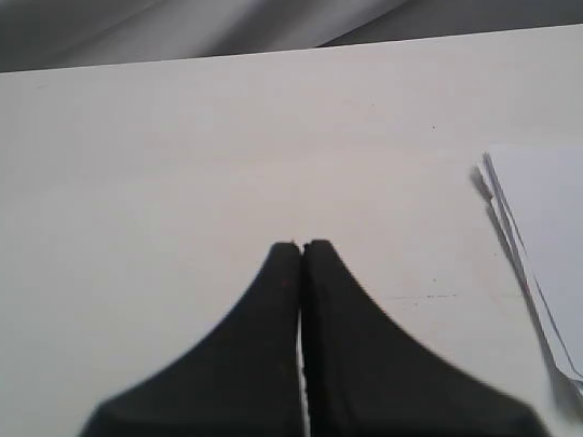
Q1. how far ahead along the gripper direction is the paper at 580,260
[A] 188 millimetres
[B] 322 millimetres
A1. A

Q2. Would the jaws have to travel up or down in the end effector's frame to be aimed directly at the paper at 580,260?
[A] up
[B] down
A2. B

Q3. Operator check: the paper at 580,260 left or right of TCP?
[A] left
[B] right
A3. B

